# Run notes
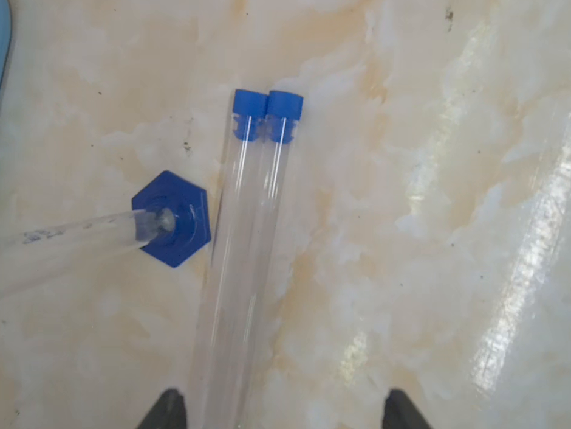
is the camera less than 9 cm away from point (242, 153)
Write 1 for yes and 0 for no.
0
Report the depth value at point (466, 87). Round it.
About 17 cm
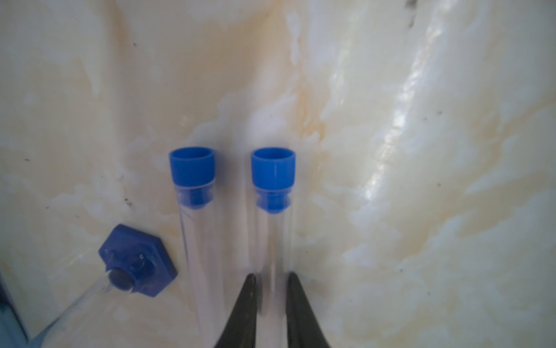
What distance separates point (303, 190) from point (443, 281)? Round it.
About 7 cm
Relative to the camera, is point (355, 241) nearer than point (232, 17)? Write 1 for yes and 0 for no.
0
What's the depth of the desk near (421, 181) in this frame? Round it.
About 7 cm
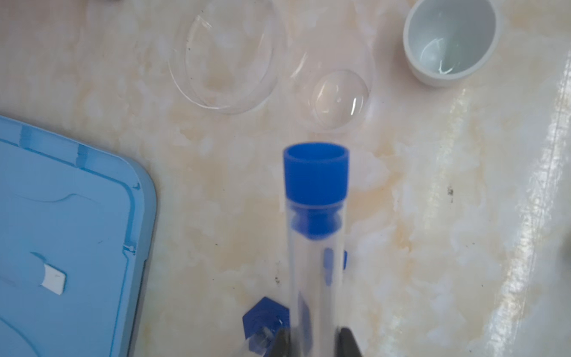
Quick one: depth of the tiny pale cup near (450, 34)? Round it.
About 15 cm
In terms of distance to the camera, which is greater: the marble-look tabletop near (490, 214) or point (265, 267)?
Point (265, 267)
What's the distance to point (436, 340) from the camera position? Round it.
About 17 cm
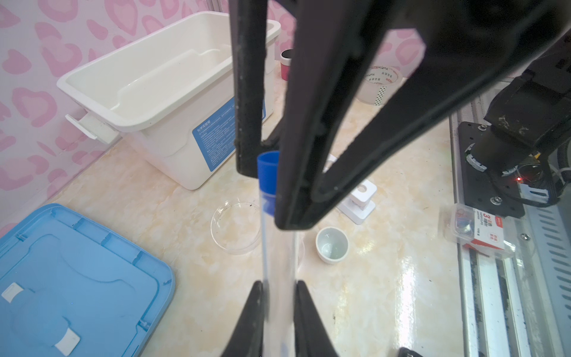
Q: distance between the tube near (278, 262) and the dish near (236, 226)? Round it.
About 27 cm
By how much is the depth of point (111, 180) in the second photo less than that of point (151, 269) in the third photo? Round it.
16 cm
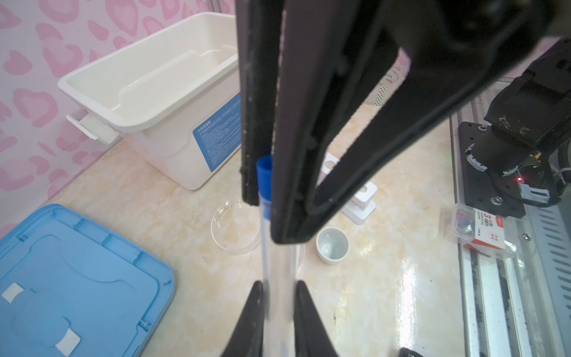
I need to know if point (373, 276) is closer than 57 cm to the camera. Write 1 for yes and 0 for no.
1
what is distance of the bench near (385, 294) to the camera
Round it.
About 26 cm
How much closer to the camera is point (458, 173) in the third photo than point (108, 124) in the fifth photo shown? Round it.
8 cm
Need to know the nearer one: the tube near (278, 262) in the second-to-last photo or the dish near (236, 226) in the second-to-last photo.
The tube
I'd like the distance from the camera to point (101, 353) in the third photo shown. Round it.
About 26 cm
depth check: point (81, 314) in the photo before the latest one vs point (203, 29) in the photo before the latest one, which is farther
Point (203, 29) in the photo before the latest one
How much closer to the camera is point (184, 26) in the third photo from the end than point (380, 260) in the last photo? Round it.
5 cm
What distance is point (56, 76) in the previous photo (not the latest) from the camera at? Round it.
About 39 cm
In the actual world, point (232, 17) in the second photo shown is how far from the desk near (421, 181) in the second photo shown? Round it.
About 8 cm
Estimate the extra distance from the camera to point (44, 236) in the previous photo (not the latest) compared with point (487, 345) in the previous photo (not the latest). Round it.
About 12 cm
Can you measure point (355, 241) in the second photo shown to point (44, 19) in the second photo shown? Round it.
About 14 cm
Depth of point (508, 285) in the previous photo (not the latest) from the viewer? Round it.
About 26 cm
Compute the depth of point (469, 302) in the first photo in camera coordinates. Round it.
About 18 cm
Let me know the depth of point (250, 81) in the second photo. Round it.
About 7 cm
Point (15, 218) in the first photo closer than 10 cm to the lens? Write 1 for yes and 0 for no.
0
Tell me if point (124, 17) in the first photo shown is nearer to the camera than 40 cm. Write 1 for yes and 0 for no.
1
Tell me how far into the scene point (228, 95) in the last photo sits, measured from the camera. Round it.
About 34 cm
